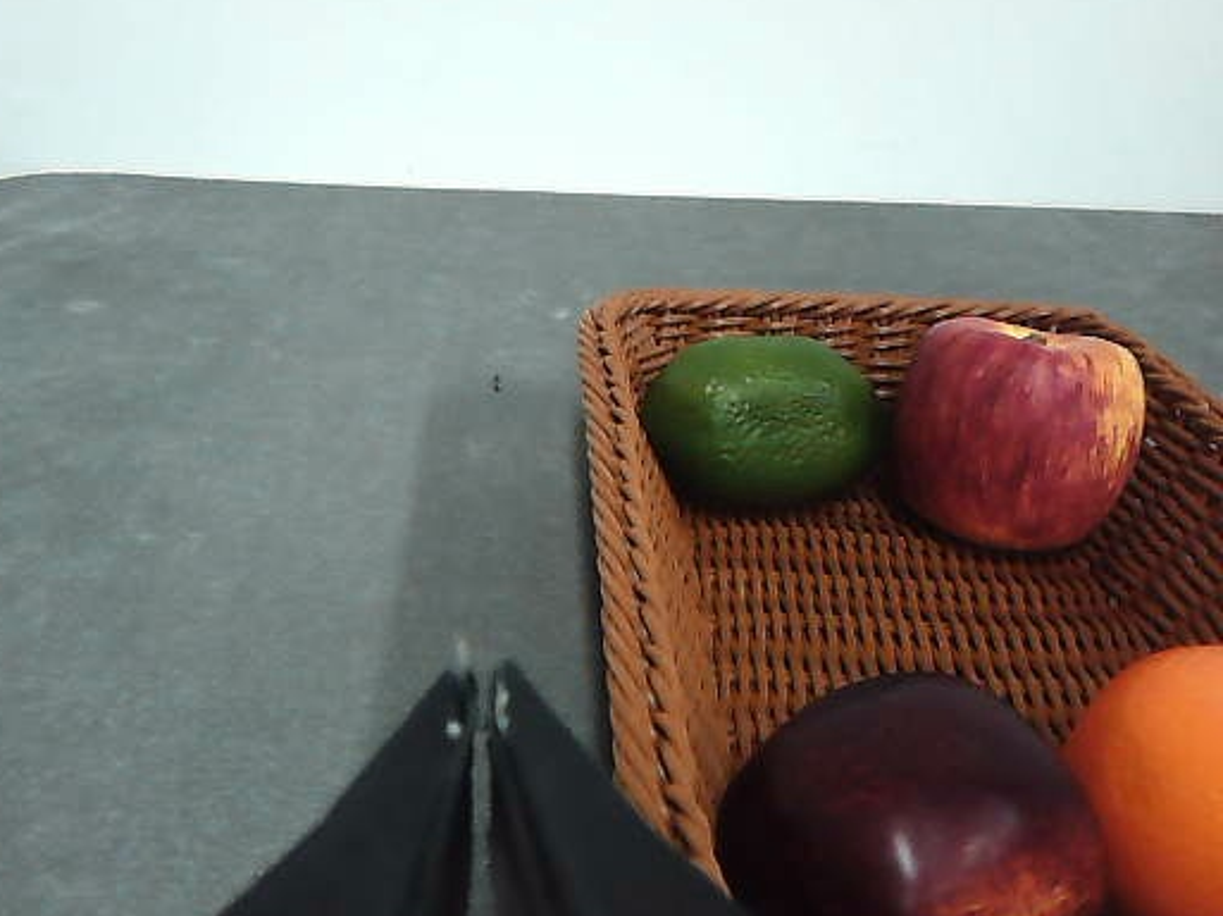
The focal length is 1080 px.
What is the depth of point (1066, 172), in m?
0.726
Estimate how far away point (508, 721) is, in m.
0.110
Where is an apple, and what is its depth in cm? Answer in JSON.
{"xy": [1019, 423], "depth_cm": 32.2}
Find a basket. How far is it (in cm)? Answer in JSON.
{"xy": [737, 614], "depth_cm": 32.6}
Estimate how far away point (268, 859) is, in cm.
25.9
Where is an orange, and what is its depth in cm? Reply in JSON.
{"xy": [1145, 745], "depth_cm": 21.6}
